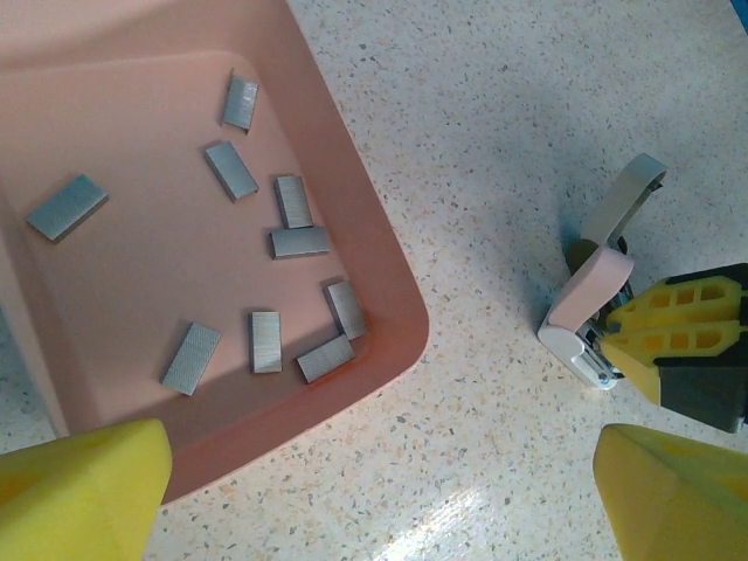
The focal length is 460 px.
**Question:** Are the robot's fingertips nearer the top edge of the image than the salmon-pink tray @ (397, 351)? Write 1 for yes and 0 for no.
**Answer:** 0

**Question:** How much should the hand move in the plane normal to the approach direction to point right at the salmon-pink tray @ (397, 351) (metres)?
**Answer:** Right 0.007 m, down 0.043 m

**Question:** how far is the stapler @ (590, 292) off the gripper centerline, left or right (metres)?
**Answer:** Right 0.104 m

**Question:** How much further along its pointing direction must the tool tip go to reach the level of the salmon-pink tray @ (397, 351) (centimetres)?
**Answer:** 9.2 cm

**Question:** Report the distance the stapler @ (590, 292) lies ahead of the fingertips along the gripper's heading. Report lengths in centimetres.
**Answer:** 13.3 cm

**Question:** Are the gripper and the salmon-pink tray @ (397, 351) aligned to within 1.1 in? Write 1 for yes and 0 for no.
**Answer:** 0

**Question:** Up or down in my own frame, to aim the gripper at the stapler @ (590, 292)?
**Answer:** Down

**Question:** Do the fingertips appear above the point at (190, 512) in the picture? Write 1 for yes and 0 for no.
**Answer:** 1

